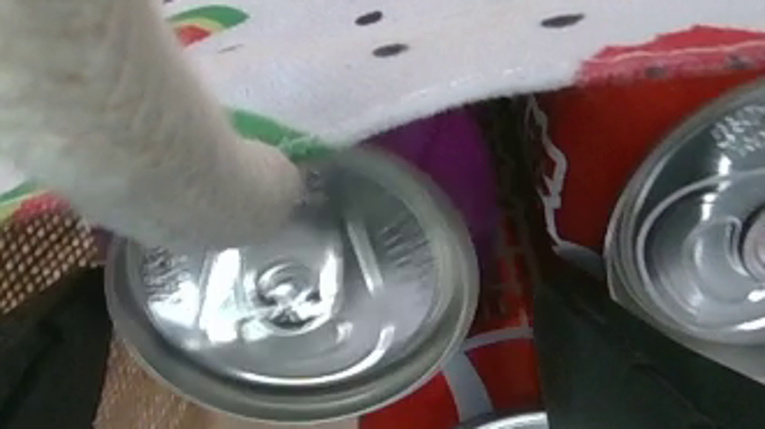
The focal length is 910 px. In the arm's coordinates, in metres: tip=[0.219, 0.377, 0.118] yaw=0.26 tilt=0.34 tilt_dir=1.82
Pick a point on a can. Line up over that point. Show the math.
Can: at (309, 325)
Where the gripper would land: (324, 265)
Offset right in the image ≈ -0.002 m
Offset up in the image ≈ 0.008 m (as if seen from straight overhead; perspective puts the point's pixel below the landing spot)
Image right, in the arm's axes = (cos(yaw), sin(yaw)) = (cos(0.26), sin(0.26)) = (0.966, 0.257)
Image up, in the arm's axes = (-sin(yaw), cos(yaw)) = (-0.257, 0.966)
Move = offset right × image right + offset up × image up = -0.002 × (0.966, 0.257) + 0.008 × (-0.257, 0.966) = (-0.004, 0.007) m
Target = tip + move = (0.219, 0.377) + (-0.004, 0.007) = (0.215, 0.384) m
Length of the move = √((-0.004)² + 0.007²) = 0.008 m
Lined up before the move (within 0.02 m)? 0.008 < 0.02, so yes
